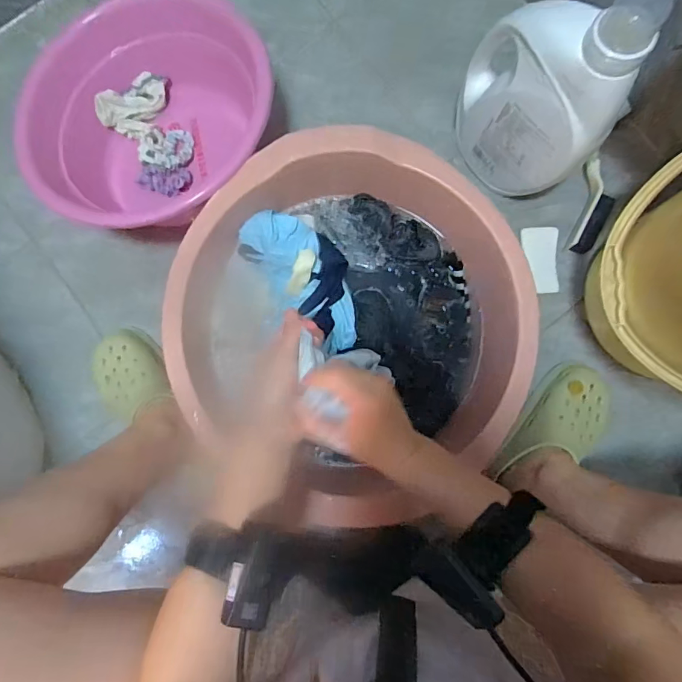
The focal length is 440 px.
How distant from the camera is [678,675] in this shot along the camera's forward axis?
0.27 metres

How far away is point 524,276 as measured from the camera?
533mm

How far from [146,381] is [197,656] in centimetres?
38.9

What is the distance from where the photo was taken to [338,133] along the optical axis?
1.781ft

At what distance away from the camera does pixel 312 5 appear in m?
0.73

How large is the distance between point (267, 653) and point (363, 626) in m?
0.09

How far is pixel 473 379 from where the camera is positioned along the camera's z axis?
0.60 m

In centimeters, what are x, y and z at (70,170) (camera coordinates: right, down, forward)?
(-39.5, -24.8, 63.4)

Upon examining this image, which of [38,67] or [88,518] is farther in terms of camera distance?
[38,67]

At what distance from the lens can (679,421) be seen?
2.264 feet

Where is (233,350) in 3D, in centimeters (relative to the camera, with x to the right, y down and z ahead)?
(-14.8, 1.2, 60.4)

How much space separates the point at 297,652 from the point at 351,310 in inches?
15.00

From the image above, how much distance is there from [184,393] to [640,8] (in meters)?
0.59

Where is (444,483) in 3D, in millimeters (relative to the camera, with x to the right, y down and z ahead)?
(87, 121, 378)

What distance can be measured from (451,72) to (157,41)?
1.471 feet

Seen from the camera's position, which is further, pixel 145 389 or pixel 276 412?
pixel 145 389

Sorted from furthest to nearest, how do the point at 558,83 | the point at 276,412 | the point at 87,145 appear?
the point at 87,145 > the point at 558,83 > the point at 276,412

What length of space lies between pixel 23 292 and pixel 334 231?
0.50 meters

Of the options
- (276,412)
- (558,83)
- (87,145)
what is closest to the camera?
(276,412)

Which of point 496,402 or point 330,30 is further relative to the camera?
point 330,30

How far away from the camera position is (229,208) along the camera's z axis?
0.54 meters

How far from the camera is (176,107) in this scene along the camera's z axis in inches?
27.80

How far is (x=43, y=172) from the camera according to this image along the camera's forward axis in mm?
599
